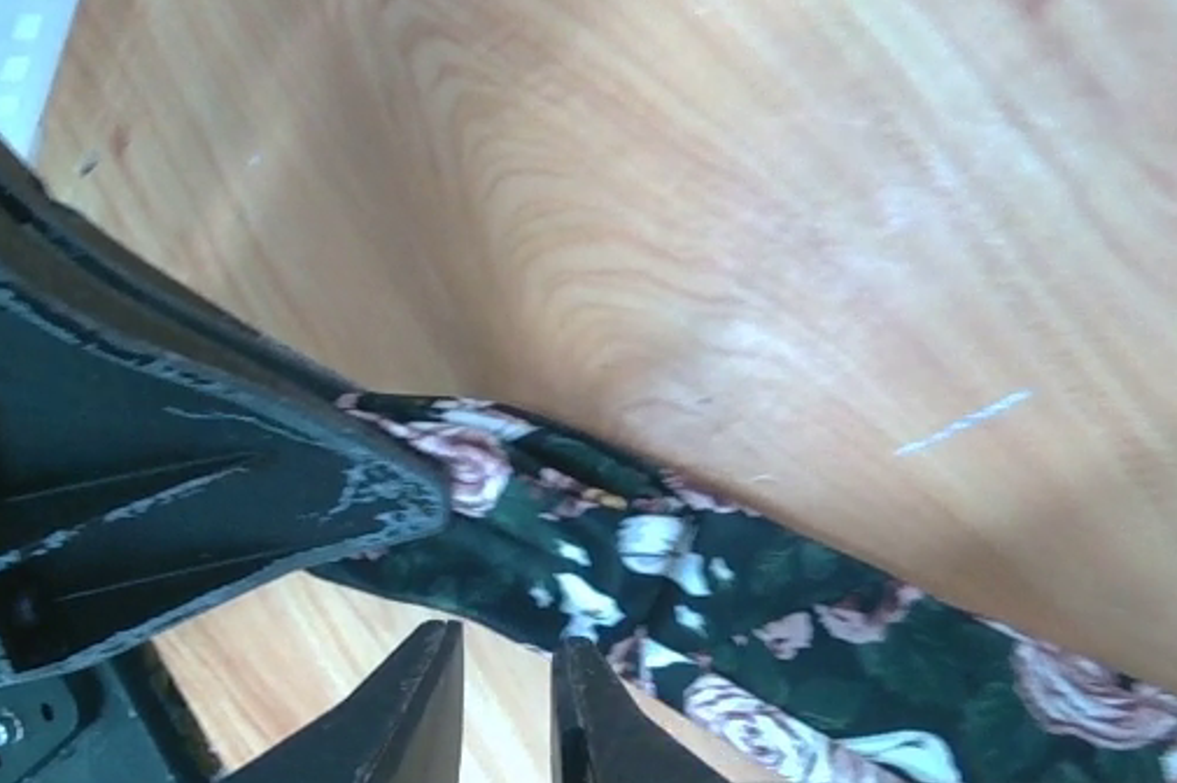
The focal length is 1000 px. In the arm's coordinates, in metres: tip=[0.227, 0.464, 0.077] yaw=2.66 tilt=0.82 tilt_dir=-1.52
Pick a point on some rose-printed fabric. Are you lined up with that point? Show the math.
Rose-printed fabric: pixel (877, 693)
Where the gripper would land if lowered straight down: (629, 579)
Error right in the image ≈ 0.046 m
Error up in the image ≈ -0.014 m
Image right, in the arm's axes = (cos(yaw), sin(yaw)) = (cos(2.66), sin(2.66)) = (-0.886, 0.463)
Image up, in the arm's axes = (-sin(yaw), cos(yaw)) = (-0.463, -0.886)
Move = error right × image right + error up × image up = 0.046 × (-0.886, 0.463) + (-0.014) × (-0.463, -0.886) = (-0.034, 0.034) m
Goal = tip + move = (0.227, 0.464) + (-0.034, 0.034) = (0.193, 0.498) m
Distance to move = √((-0.034)² + 0.034²) = 0.048 m
Lined up (within 0.02 m)? 0.048 ≥ 0.02, so no
